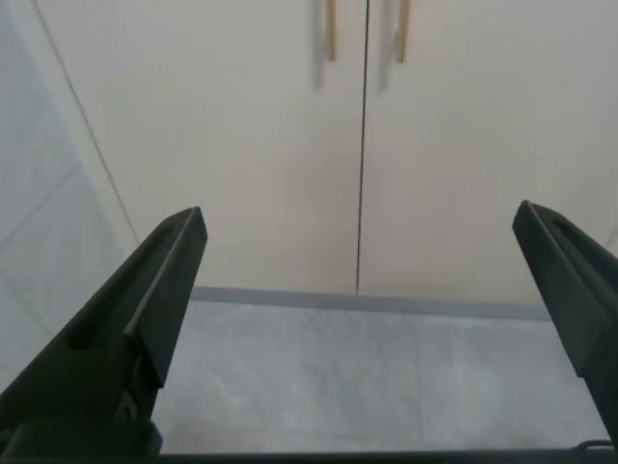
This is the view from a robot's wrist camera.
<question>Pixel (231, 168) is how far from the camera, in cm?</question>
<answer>59.1 centimeters from the camera.</answer>
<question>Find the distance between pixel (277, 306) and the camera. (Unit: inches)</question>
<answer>It's roughly 33.0 inches from the lens.</answer>
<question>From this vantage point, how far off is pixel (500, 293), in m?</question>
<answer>It's about 0.694 meters away.</answer>
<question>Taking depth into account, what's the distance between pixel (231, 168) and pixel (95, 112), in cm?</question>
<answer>approx 18.6 centimeters</answer>
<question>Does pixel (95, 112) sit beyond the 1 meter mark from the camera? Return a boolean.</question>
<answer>False</answer>
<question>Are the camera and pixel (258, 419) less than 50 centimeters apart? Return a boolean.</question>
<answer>False</answer>
